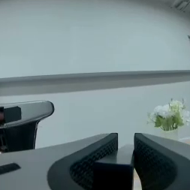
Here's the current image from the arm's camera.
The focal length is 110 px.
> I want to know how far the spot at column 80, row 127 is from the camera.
121 centimeters
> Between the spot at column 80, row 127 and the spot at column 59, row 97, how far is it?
37 centimeters
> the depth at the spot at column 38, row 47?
118 centimeters
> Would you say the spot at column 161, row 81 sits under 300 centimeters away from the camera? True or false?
True
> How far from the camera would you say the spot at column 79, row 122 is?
121 centimeters
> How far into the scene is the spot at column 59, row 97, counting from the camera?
125 centimeters
